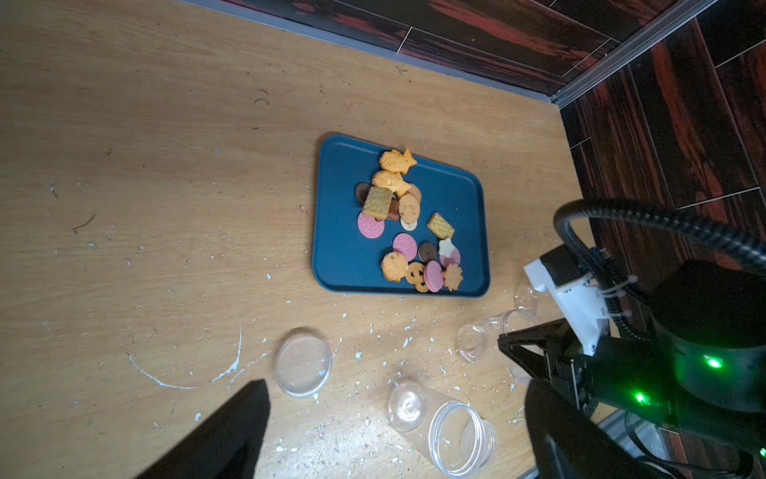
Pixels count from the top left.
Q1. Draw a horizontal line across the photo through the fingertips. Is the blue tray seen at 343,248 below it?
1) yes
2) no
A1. 2) no

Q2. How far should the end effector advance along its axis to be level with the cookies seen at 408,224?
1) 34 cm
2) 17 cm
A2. 1) 34 cm

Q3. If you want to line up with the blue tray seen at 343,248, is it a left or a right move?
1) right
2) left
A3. 2) left

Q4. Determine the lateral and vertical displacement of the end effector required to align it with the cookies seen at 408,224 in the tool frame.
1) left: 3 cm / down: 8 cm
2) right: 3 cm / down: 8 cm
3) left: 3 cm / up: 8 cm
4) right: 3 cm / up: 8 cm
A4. 2) right: 3 cm / down: 8 cm

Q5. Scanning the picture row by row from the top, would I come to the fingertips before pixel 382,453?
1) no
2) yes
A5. 2) yes

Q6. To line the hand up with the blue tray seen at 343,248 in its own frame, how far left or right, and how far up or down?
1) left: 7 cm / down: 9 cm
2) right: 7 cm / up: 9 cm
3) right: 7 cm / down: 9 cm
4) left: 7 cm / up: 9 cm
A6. 1) left: 7 cm / down: 9 cm

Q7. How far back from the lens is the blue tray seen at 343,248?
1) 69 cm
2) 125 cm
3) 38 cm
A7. 3) 38 cm

